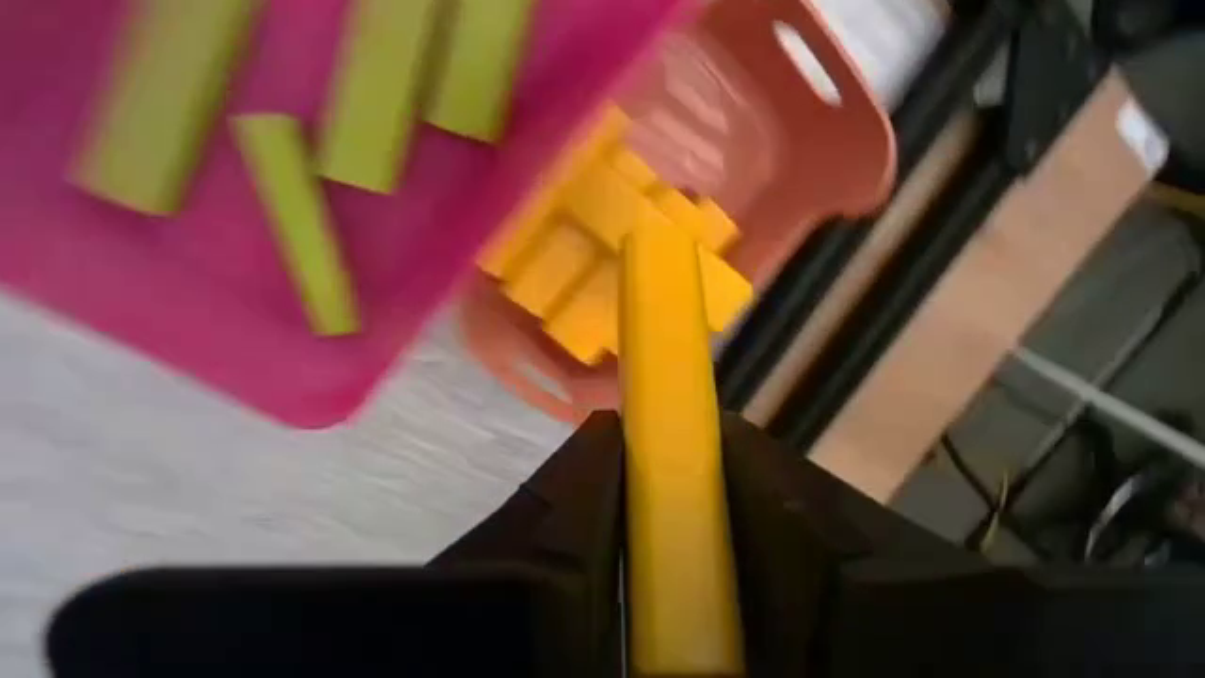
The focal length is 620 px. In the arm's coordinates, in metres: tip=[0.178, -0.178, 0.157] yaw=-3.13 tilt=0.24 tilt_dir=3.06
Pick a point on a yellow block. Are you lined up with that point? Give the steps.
Yellow block: pixel (671, 452)
Where the gripper would land: (542, 261)
Error right in the image ~ -0.007 m, ignoring height (the point only appears right of the landing spot because of the viewpoint)
Error up in the image ~ 0.014 m, ignoring height (the point only appears below the landing spot because of the viewpoint)
Image right, in the arm's axes = (cos(yaw), sin(yaw)) = (cos(-3.13), sin(-3.13)) = (-1.000, -0.012)
Image up, in the arm's axes = (-sin(yaw), cos(yaw)) = (0.012, -1.000)
Move = error right * image right + error up * image up = -0.007 * (-1.000, -0.012) + 0.014 * (0.012, -1.000) = (0.007, -0.014) m
Goal = tip + move = (0.178, -0.178) + (0.007, -0.014) = (0.185, -0.192) m
Length of the move = sqrt(0.007**2 + (-0.014)**2) = 0.016 m
Lined up (within 0.02 m)? 0.016 < 0.02, so yes
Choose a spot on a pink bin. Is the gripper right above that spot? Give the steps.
Pink bin: pixel (226, 339)
Where the gripper would land: (542, 261)
Error right in the image ~ -0.109 m
Error up in the image ~ -0.019 m
Image right, in the arm's axes = (cos(yaw), sin(yaw)) = (cos(-3.13), sin(-3.13)) = (-1.000, -0.012)
Image up, in the arm's axes = (-sin(yaw), cos(yaw)) = (0.012, -1.000)
Move = error right * image right + error up * image up = -0.109 * (-1.000, -0.012) + (-0.019) * (0.012, -1.000) = (0.109, 0.020) m
Goal = tip + move = (0.178, -0.178) + (0.109, 0.020) = (0.287, -0.158) m
Length of the move = sqrt(0.109**2 + 0.020**2) = 0.111 m
Lined up (within 0.02 m)? 0.111 >= 0.02, so no
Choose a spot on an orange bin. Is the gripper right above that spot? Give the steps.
Orange bin: pixel (791, 132)
Where the gripper would land: (542, 261)
Error right in the image ~ 0.109 m
Error up in the image ~ 0.043 m
Image right, in the arm's axes = (cos(yaw), sin(yaw)) = (cos(-3.13), sin(-3.13)) = (-1.000, -0.012)
Image up, in the arm's axes = (-sin(yaw), cos(yaw)) = (0.012, -1.000)
Move = error right * image right + error up * image up = 0.109 * (-1.000, -0.012) + 0.043 * (0.012, -1.000) = (-0.108, -0.044) m
Goal = tip + move = (0.178, -0.178) + (-0.108, -0.044) = (0.070, -0.222) m
Length of the move = sqrt((-0.108)**2 + (-0.044)**2) = 0.117 m
Lined up (within 0.02 m)? 0.117 >= 0.02, so no
